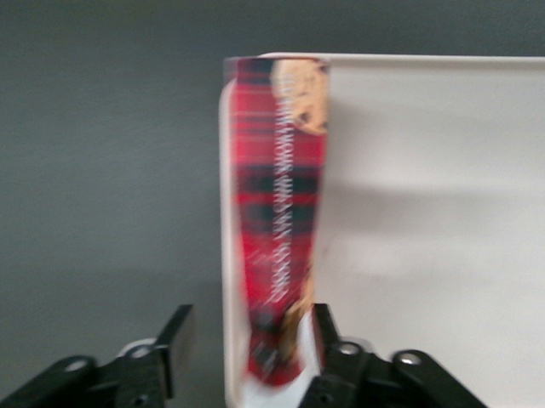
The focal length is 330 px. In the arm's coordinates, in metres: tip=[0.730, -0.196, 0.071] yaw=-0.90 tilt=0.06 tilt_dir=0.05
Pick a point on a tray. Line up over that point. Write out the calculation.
Tray: at (430, 254)
Where the gripper would land: (250, 314)
Error right in the picture ≈ 0.120 m
Error up in the picture ≈ 0.013 m
Picture right, in the arm's axes = (cos(yaw), sin(yaw)) = (cos(-0.90), sin(-0.90)) = (0.622, -0.783)
Picture up, in the arm's axes = (-sin(yaw), cos(yaw)) = (0.783, 0.622)
Move = error right · picture right + error up · picture up = 0.120 · (0.622, -0.783) + 0.013 · (0.783, 0.622) = (0.085, -0.086) m
New position = tip + move = (0.730, -0.196) + (0.085, -0.086) = (0.815, -0.282) m
Length of the move = √(0.085² + (-0.086)²) = 0.121 m
Already lined up (within 0.02 m)? 0.121 ≥ 0.02, so no
